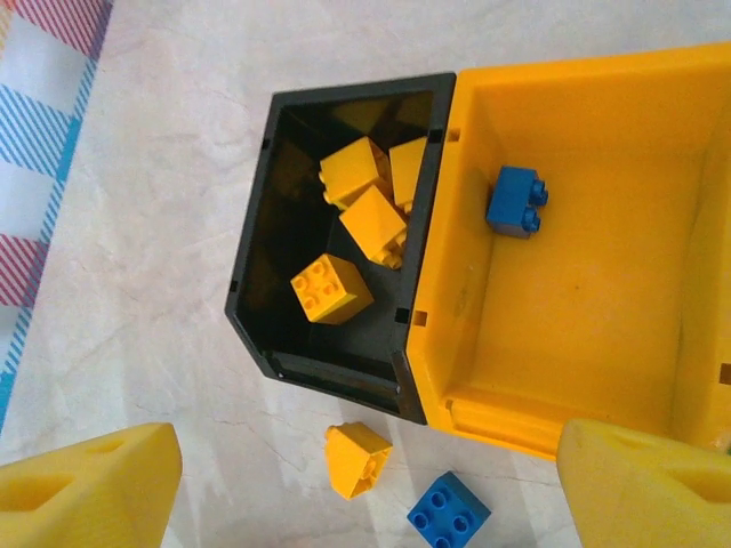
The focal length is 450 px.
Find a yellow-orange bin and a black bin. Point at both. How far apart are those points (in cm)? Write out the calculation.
Yellow-orange bin: at (594, 296), depth ≈ 24.0 cm
Black bin: at (246, 285), depth ≈ 26.9 cm
Difference in the image plane ≈ 19.4 cm
Depth difference = 26.9 - 24.0 = 2.9 cm
Total distance = √(difference in the image plane² + depth difference²) = √(19.4² + 2.9²) = 19.6 cm
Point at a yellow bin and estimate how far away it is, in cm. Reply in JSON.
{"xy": [594, 320], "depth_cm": 23.8}
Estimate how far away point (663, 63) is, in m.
0.176
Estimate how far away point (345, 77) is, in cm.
35.8
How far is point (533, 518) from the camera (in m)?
0.238
